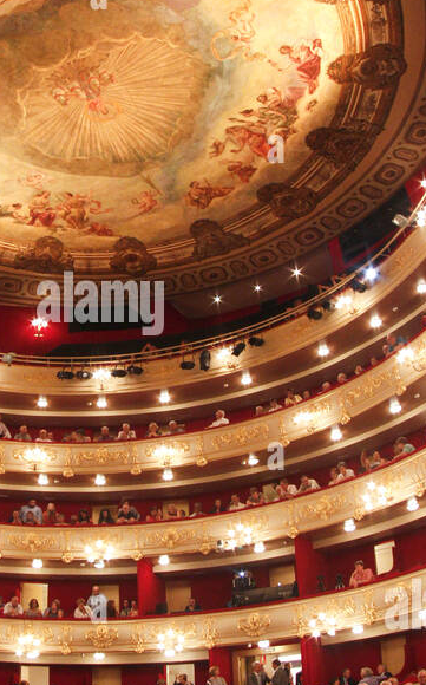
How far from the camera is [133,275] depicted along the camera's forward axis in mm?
25289

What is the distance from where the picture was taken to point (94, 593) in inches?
937

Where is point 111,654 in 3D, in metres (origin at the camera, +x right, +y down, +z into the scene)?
(-2.37, 7.28, 21.76)

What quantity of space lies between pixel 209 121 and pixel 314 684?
39.2 ft

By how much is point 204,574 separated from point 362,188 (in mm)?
9992

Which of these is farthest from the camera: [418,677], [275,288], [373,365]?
[275,288]

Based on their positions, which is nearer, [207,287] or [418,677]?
[418,677]

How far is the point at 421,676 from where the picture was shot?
15.1m

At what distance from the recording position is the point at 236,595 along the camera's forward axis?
2156cm

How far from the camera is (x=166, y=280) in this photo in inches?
1002

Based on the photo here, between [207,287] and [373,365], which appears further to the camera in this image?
[207,287]

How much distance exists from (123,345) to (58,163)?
6496mm

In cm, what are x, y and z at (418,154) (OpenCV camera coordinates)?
(434, -403, 2103)

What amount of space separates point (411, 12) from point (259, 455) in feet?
34.7

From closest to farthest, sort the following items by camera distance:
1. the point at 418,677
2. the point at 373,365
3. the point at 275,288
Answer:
the point at 418,677, the point at 373,365, the point at 275,288

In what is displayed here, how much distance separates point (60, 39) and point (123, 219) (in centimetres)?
568

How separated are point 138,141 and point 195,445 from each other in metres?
7.74

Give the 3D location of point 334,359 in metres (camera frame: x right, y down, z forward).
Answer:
(2.78, 0.41, 22.48)

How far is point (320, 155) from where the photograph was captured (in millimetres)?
21224

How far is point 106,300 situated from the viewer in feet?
84.2

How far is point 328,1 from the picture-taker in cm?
1751

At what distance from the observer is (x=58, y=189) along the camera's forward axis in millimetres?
22084
